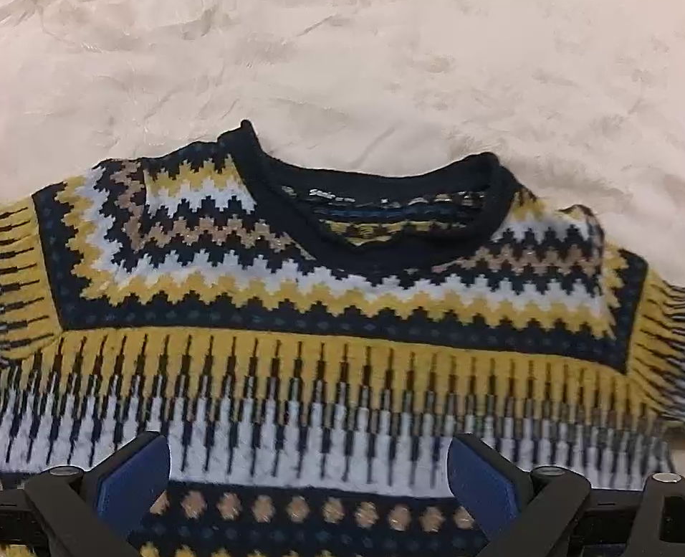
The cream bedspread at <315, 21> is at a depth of 44.8cm.
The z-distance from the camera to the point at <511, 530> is 7.5cm.
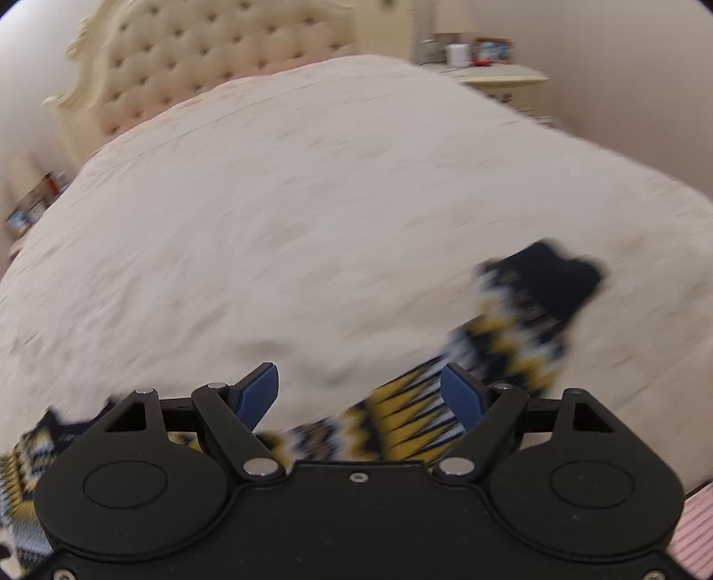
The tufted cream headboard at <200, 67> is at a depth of 101.7cm.
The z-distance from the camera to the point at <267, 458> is 6.0cm.
